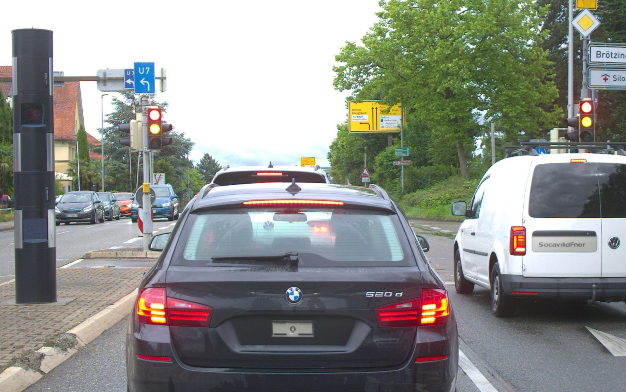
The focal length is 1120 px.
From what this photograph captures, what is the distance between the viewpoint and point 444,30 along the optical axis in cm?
5320

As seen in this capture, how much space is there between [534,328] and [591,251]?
102 centimetres

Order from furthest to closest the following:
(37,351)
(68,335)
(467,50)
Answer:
(467,50) → (68,335) → (37,351)

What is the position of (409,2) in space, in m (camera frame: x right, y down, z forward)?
(4.93, -9.40, 55.89)

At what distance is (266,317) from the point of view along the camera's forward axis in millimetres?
5414

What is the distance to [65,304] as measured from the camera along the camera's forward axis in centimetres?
1233

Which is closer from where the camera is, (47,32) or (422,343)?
(422,343)

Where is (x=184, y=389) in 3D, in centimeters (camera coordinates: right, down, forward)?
(-61, 95, 539)

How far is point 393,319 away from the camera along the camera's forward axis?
557 centimetres

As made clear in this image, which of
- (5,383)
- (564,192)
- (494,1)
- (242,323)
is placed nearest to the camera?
(242,323)

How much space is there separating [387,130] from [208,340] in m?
65.3

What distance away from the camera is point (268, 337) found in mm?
5473

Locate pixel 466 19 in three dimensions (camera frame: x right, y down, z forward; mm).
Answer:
(7639, -8402, 54883)

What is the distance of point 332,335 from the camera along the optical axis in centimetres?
547

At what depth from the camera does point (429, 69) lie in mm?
57178

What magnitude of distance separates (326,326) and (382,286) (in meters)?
0.34

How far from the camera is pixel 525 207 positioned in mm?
11770

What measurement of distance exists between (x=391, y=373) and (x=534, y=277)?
653 centimetres

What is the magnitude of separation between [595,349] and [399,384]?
16.8 ft

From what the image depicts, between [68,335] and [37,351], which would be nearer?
[37,351]

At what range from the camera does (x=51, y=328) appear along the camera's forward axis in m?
10.5

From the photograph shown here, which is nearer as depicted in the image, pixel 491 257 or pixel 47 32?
pixel 47 32

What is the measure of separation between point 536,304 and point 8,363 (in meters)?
5.89
